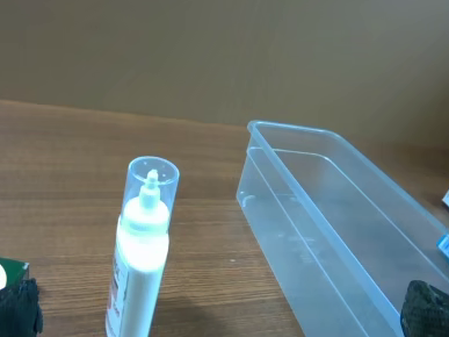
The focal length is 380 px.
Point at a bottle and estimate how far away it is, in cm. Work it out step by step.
Pixel: (142, 244)
Edge pixels: (115, 254), (164, 261)
Size in pixels = √((164 - 115)² + (261 - 254)²) = 49 px
Real size ≈ 2.9 cm
Distance from the camera = focal length × real size / size in pixels = 380 × 2.9 / 49 = 22.5 cm
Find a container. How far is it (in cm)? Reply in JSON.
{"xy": [353, 265], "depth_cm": 26.0}
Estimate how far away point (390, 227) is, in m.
0.394
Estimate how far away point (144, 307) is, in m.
0.235
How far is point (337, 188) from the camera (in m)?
0.474
